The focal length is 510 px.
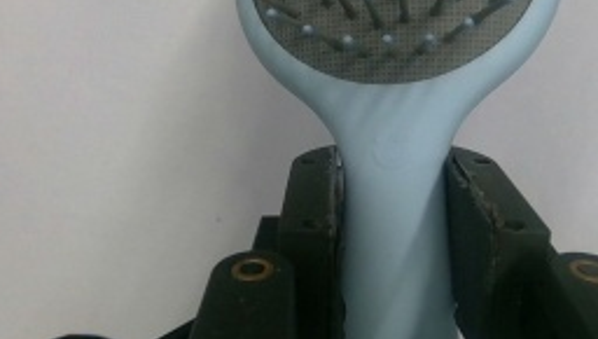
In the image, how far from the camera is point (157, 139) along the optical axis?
221 mm

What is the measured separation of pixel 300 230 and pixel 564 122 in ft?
0.488

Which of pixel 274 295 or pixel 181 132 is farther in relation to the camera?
pixel 181 132

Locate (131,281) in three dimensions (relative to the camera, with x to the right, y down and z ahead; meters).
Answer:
(-0.066, 0.045, 0.211)

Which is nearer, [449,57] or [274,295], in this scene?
[274,295]

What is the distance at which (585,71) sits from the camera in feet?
0.603

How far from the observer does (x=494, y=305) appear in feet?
0.235

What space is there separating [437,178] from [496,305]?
0.027m

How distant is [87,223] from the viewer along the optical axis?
0.221m

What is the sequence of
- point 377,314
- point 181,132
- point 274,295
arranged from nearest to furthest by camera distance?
point 274,295
point 377,314
point 181,132

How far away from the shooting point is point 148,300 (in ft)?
0.682

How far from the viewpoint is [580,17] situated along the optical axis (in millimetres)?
188

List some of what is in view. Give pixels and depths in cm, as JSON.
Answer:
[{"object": "hairbrush handle", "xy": [393, 263], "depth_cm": 8.8}]

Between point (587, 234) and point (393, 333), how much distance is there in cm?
12.4

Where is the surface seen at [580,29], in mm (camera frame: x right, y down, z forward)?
(110, -55, 187)

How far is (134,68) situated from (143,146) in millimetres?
36

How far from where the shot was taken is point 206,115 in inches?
8.57

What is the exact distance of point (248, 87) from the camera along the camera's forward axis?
21.5cm
